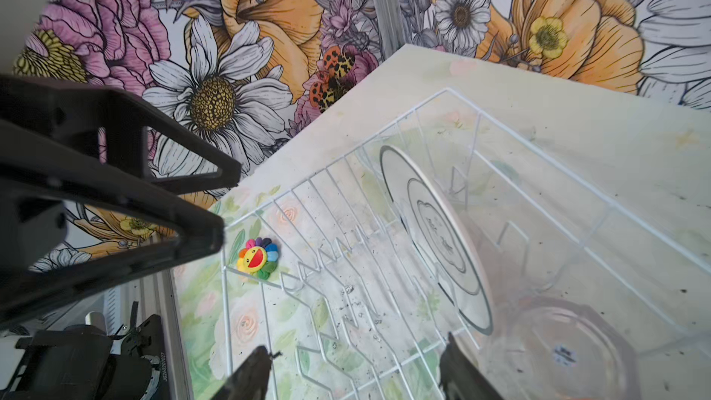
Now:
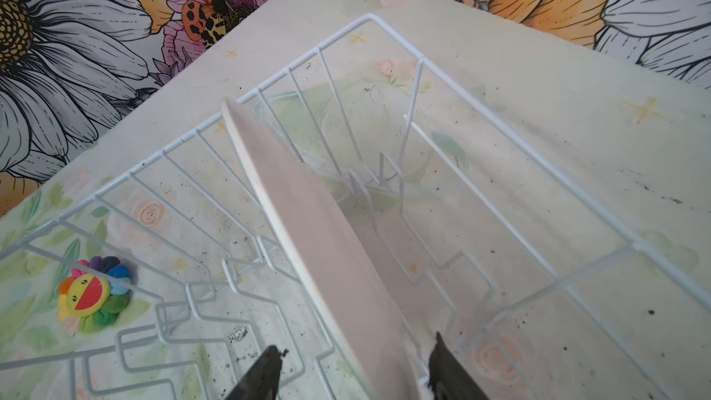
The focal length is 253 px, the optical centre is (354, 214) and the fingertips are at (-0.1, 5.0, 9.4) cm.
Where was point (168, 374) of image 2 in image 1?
[302, 310]
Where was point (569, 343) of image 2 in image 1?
[606, 309]
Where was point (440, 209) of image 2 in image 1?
[497, 213]
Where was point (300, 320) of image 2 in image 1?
[391, 283]
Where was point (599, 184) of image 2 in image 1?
[636, 196]
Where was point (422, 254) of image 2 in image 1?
[484, 241]
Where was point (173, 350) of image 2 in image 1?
[306, 296]
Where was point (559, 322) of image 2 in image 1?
[597, 294]
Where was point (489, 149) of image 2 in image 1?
[537, 171]
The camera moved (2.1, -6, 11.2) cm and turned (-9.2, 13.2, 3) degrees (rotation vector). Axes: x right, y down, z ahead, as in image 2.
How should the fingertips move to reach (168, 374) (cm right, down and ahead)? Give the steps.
Match in image 1: (302, 310)
Lens distortion: small
Corrected for the turn = (302, 310) rotated by (9.2, -13.2, -3) degrees = (246, 275)
Parallax in y = 275 - 374 = -99 px
Pixels from centre = 275 - 214 = 61 px
Depth = (focal length * move down - pixels from centre * move ahead) / parallax = (253 * (-6) - 61 * 11.2) / (-99) = (-1518 - 683.2) / (-99) = -2201.2 / (-99) = 22.2 cm
Right of the camera ≈ -16.4 cm
Down from the camera ≈ 13.1 cm
Offset = (right, down, depth) - fingertips = (-16.4, 13.1, 22.2) - (-0.1, 5.0, 9.4) = (-16.3, 8.1, 12.8) cm
Is that point where the fingertips would close? no
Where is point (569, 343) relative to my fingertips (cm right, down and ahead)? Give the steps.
Match in image 1: (606, 309)
Lens distortion: small
Corrected for the turn = (606, 309) rotated by (9.2, -13.2, -3) degrees = (506, 244)
Parallax in y = 244 - 343 = -99 px
Pixels from centre = 244 - 214 = 30 px
Depth = (focal length * move down - pixels from centre * move ahead) / parallax = (253 * (-6) - 30 * 11.2) / (-99) = (-1518 - 336) / (-99) = -1854 / (-99) = 18.7 cm
Right of the camera ≈ 15.9 cm
Down from the camera ≈ 8.9 cm
Offset = (right, down, depth) - fingertips = (15.9, 8.9, 18.7) - (-0.1, 5.0, 9.4) = (16.0, 3.9, 9.3) cm
Is that point where the fingertips would close? no
